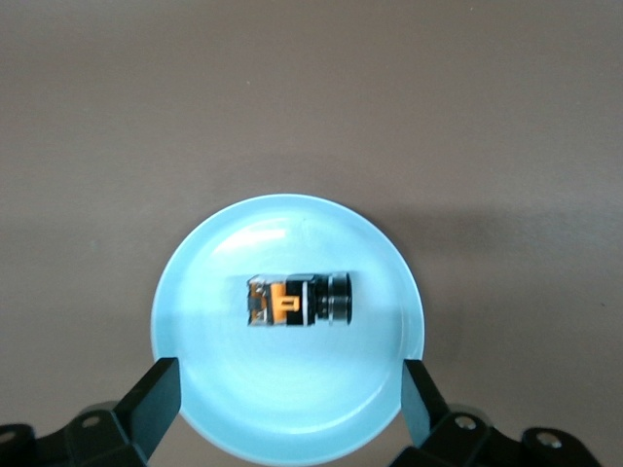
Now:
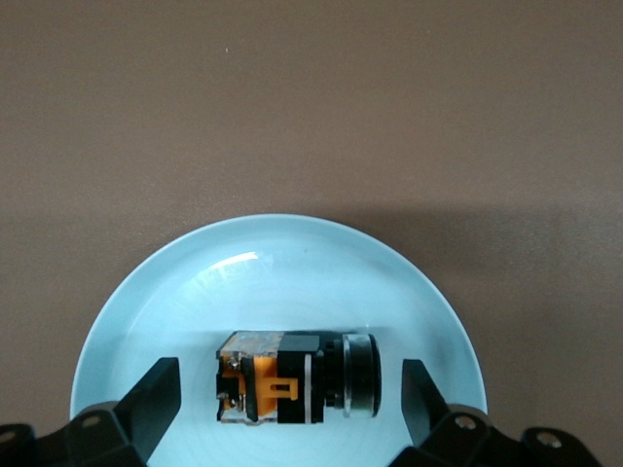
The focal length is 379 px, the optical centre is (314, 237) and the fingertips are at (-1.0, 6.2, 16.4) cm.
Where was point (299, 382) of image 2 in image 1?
[299, 299]
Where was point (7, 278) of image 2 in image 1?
[101, 242]
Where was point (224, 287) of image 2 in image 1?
[250, 245]
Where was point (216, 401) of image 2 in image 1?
[247, 313]
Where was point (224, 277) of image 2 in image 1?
[250, 238]
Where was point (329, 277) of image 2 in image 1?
[321, 237]
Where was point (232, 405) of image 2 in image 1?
[257, 315]
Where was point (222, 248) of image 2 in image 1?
[248, 218]
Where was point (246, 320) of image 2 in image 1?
[266, 267]
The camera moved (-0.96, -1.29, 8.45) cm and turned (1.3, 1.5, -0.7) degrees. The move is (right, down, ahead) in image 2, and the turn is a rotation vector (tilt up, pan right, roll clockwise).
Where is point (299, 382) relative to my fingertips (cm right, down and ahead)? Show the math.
In image 1: (299, 299)
Lens distortion: small
Corrected for the turn = (299, 299) rotated by (-1.3, -1.5, 0.7) degrees = (288, 308)
Disparity in y = 308 - 382 = -74 px
Pixels from centre = 308 - 237 = 71 px
Depth = (focal length × move down - pixels from centre × move ahead) / disparity = (379 × (-1.29) - 71 × 8.45) / (-74) = (-488.91 - 599.95) / (-74) = -1088.86 / (-74) = 14.7 cm
Right of the camera = (x - centre x) × depth / focal length = (299 - 314) × 14.7 / 379 = -0.6 cm
Down from the camera = (y - centre y) × depth / focal length = (382 - 237) × 14.7 / 379 = 5.6 cm
From the fingertips = (right, down, depth) - fingertips = (-0.6, 5.6, 14.7) - (-1.0, 6.2, 16.4) = (0.4, -0.6, -1.7) cm
Would the fingertips close on that exact spot? yes
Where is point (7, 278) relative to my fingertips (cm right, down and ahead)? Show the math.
In image 1: (101, 242)
Lens distortion: small
Corrected for the turn = (101, 242) rotated by (-1.3, -1.5, 0.7) degrees = (88, 248)
Disparity in x = 88 - 7 = 81 px
Pixels from centre = 88 - 314 = -226 px
Depth = (focal length × move right - pixels from centre × move ahead) / disparity = (379 × (-0.96) - (-226) × 8.45) / 81 = (-363.84 - (-1909.7)) / 81 = 1545.86 / 81 = 19.1 cm
Right of the camera ≈ -15.7 cm
Down from the camera ≈ 2.1 cm
From the fingertips = (right, down, depth) - fingertips = (-15.7, 2.1, 19.1) - (-1.0, 6.2, 16.4) = (-14.7, -4.1, 2.7) cm
Would the fingertips close on that exact spot? no
